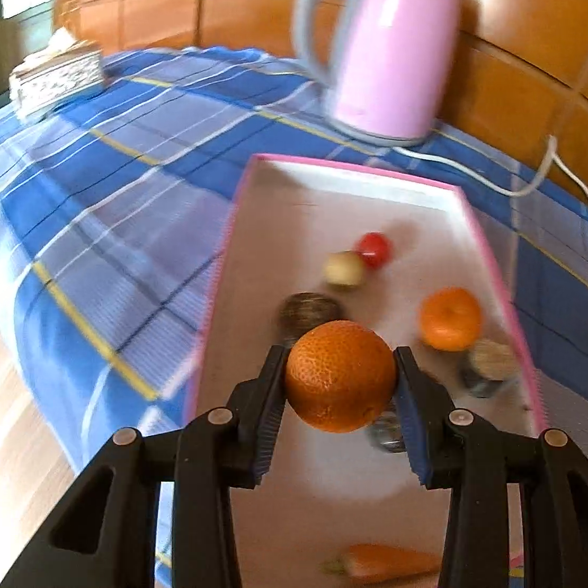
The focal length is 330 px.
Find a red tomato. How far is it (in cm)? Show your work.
Pixel: (374, 247)
Edges: (364, 234), (385, 262)
Size in pixels = √((385 - 364)² + (262 - 234)²) = 35 px
Real size ≈ 2.5 cm
Distance from the camera = focal length × real size / size in pixels = 330 × 2.5 / 35 = 23.6 cm
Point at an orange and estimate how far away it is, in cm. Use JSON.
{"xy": [339, 371], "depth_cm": 9.3}
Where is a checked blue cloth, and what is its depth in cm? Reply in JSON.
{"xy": [95, 211], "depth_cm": 22.5}
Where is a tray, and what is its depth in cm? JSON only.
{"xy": [330, 493], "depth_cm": 13.6}
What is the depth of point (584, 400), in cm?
20.3
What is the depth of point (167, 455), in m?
0.06
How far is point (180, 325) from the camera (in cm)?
18.1
